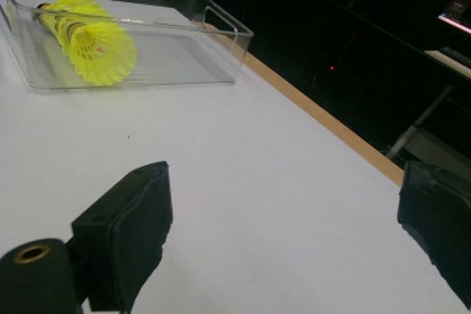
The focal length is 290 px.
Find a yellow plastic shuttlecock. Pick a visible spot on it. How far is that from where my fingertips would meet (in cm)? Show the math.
Where the fingertips would meet: at (282, 173), depth ≈ 11.2 cm
Yellow plastic shuttlecock: at (97, 43), depth ≈ 27.0 cm
Forward = object depth - fingertip depth = 27.0 - 11.2 = 15.8 cm
Right of the fingertips ≈ -16.4 cm
Down from the fingertips ≈ -11.5 cm
Total distance = √(forward² + right² + down²) = √(15.8² + (-16.4)² + (-11.5)²) = 25.5 cm
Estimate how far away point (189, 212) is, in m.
0.23
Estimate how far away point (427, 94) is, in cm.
143.7
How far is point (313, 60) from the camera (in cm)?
158.3
